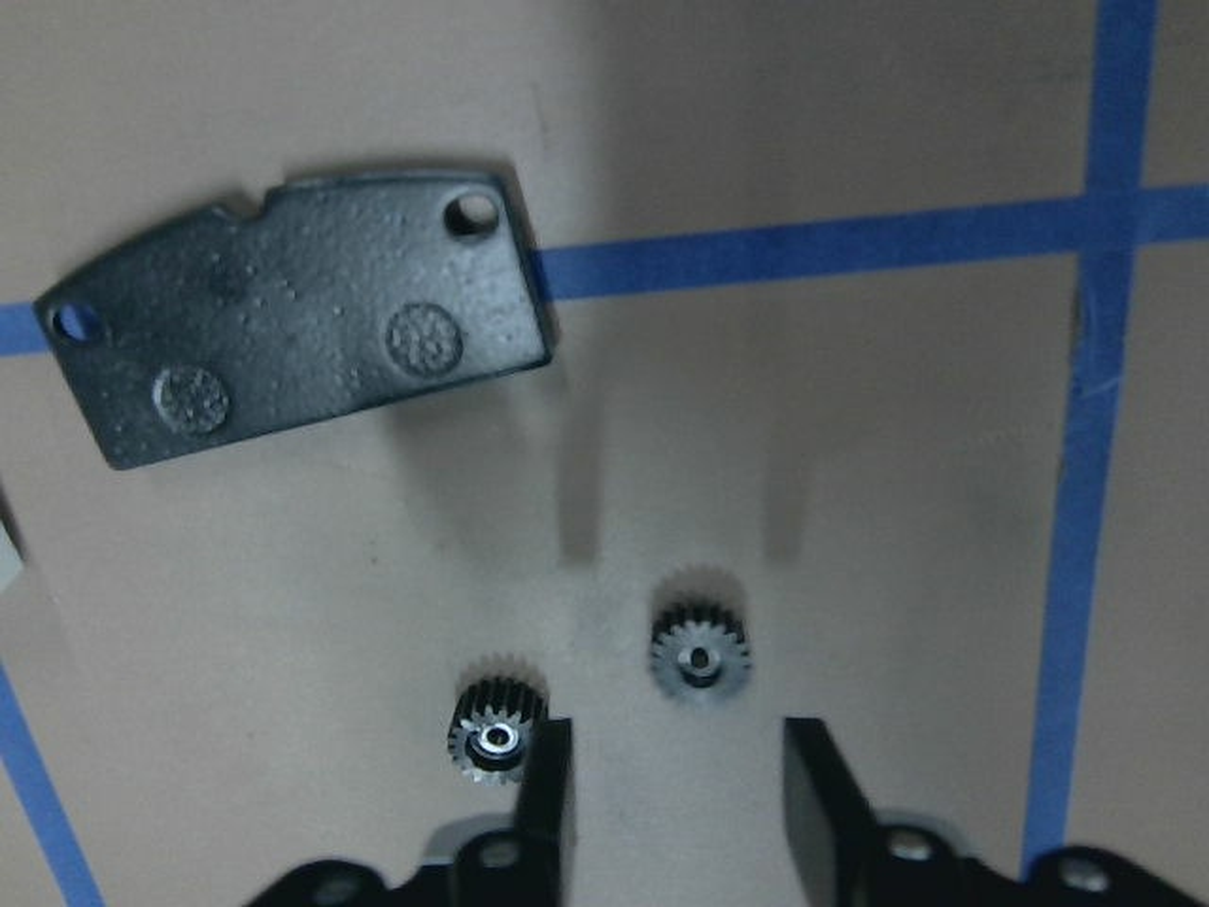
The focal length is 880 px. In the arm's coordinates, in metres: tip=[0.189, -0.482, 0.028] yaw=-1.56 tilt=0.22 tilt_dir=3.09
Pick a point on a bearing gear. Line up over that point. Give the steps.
Bearing gear: at (497, 713)
Going straight down, the gripper lands at: (668, 666)
Offset right in the image ≈ -0.038 m
Offset up in the image ≈ -0.008 m
Image right, in the arm's axes = (cos(yaw), sin(yaw)) = (cos(-1.56), sin(-1.56)) = (0.011, -1.000)
Image up, in the arm's axes = (-sin(yaw), cos(yaw)) = (1.000, 0.011)
Move = offset right · image right + offset up · image up = -0.038 · (0.011, -1.000) + (-0.008) · (1.000, 0.011) = (-0.008, 0.038) m
Goal = tip + move = (0.189, -0.482) + (-0.008, 0.038) = (0.181, -0.444) m
Distance to move = √((-0.008)² + 0.038²) = 0.039 m
Already lined up (within 0.02 m)? 0.039 ≥ 0.02, so no
